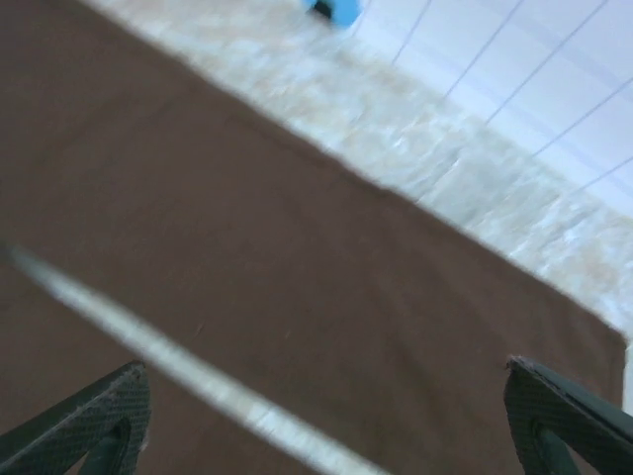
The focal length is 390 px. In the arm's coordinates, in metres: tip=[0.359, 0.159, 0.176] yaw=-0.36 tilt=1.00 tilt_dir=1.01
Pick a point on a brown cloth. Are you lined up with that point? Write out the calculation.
Brown cloth: pixel (348, 306)
Going straight down, the gripper lands at: (242, 429)
Gap right in the image: about 0.074 m
Gap up in the image: about 0.088 m
Image right, in the arm's axes = (cos(yaw), sin(yaw)) = (cos(-0.36), sin(-0.36)) = (0.936, -0.352)
Image up, in the arm's axes = (-sin(yaw), cos(yaw)) = (0.352, 0.936)
Move = gap right * image right + gap up * image up = 0.074 * (0.936, -0.352) + 0.088 * (0.352, 0.936) = (0.100, 0.056) m
Goal = tip + move = (0.359, 0.159) + (0.100, 0.056) = (0.459, 0.215) m
Distance to move = sqrt(0.100^2 + 0.056^2) = 0.115 m
Lined up (within 0.02 m)? 0.115 >= 0.02, so no
